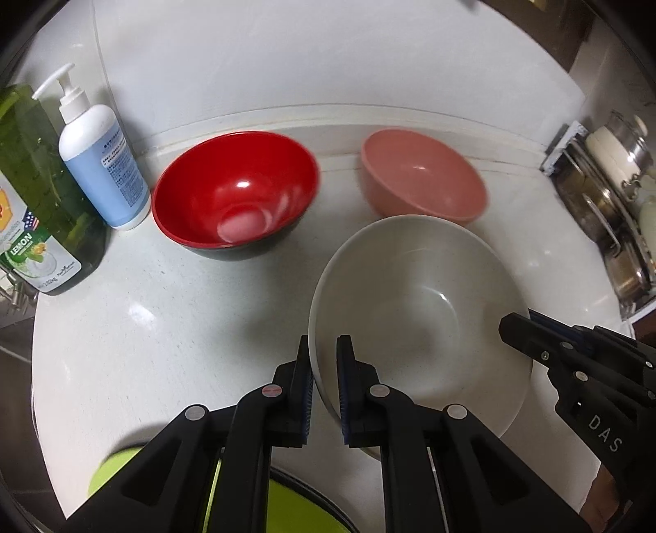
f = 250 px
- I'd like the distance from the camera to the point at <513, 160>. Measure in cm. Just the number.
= 31.7
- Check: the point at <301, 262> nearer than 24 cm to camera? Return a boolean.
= True
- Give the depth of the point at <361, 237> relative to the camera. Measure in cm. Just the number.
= 12.1
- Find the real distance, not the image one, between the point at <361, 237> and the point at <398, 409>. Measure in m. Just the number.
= 0.081
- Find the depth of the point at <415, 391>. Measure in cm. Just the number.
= 13.1
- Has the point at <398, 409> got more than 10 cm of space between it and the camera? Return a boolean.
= False
